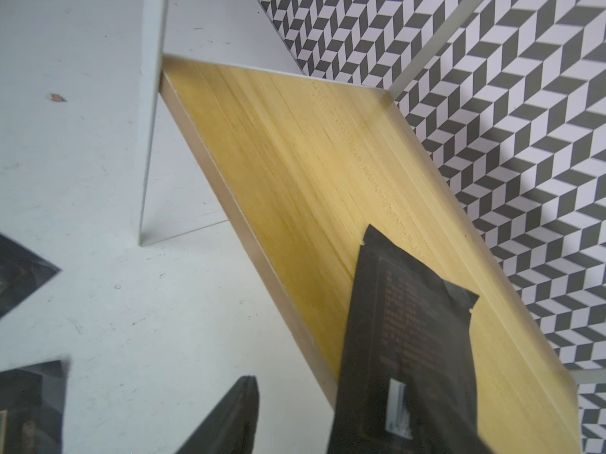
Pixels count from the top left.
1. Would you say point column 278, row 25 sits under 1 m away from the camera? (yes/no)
yes
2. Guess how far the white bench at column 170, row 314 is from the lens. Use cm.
about 21.5 cm
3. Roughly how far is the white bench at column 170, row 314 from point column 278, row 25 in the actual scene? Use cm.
about 54.4 cm
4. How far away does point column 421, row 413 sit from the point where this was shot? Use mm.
about 64 mm
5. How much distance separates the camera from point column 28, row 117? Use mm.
about 231 mm
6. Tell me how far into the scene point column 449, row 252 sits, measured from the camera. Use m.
about 0.178 m
